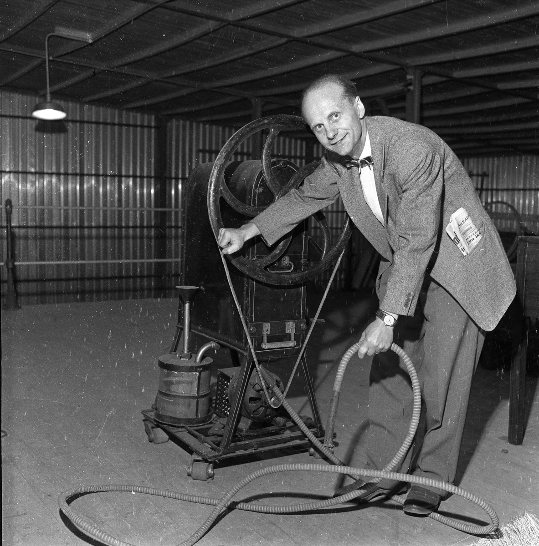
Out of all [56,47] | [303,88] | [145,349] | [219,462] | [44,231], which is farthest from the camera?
[44,231]

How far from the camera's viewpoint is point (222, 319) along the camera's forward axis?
293 cm

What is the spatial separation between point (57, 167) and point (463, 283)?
1208 centimetres

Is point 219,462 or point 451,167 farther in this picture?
point 219,462

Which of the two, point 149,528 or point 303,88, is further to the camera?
point 303,88

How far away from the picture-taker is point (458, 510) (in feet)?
7.77

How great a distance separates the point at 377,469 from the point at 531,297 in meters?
1.21

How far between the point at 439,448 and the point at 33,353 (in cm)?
374

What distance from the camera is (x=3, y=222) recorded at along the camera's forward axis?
1006 cm

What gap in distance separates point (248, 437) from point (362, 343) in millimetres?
1151

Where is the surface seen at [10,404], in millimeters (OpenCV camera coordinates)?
(-1538, 784, 3592)

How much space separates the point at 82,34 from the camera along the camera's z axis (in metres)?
6.14

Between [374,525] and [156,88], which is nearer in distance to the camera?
[374,525]

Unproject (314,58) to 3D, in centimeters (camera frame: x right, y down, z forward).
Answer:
(52, -248, 699)

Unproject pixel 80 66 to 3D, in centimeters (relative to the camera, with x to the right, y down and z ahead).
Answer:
(-256, -279, 817)

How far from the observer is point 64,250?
12.5 metres

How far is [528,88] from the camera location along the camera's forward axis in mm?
8008

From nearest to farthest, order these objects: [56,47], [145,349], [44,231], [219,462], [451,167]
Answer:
[451,167]
[219,462]
[145,349]
[56,47]
[44,231]

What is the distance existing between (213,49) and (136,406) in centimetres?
453

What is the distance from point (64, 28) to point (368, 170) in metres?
4.96

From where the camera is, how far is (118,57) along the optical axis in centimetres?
744

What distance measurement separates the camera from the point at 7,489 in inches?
95.2

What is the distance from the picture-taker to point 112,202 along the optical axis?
1374cm
